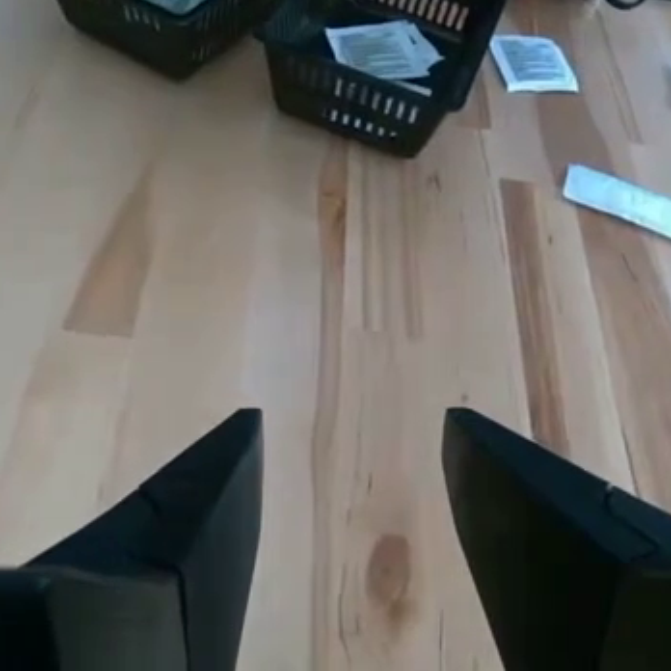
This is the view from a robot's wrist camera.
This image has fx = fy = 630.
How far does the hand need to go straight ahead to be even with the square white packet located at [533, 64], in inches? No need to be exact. About 14 inches
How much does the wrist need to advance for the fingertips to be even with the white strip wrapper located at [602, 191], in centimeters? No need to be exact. About 27 centimeters
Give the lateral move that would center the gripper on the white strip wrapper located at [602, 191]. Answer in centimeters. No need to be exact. Right: 16 centimeters
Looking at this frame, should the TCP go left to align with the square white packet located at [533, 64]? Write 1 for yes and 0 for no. 0
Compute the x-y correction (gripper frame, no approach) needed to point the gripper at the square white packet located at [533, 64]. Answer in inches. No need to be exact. Right: 6 inches, up: 3 inches
